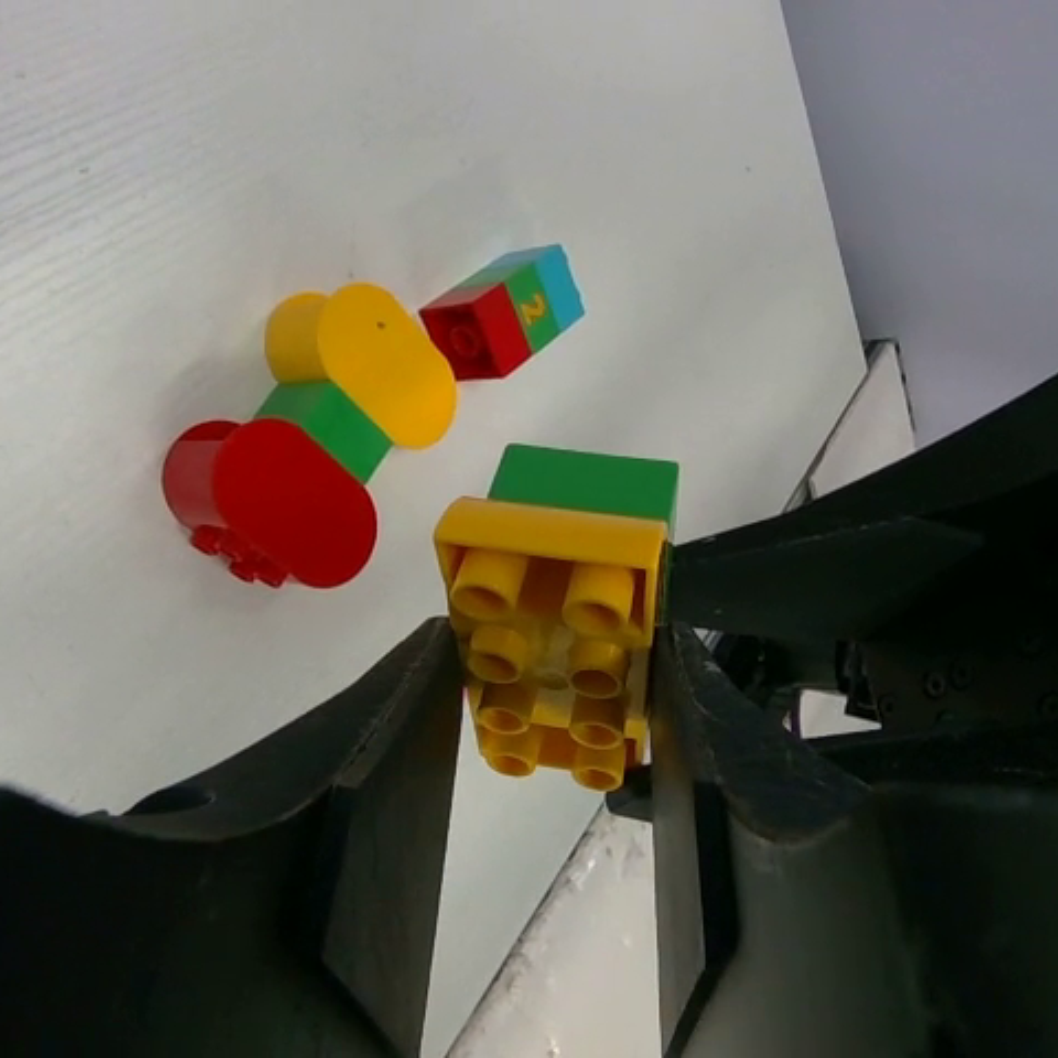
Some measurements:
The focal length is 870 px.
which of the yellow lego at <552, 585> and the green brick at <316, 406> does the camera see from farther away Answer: The green brick
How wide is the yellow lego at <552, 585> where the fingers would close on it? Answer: About 2.9 centimetres
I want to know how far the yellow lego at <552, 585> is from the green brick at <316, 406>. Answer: About 17.2 centimetres
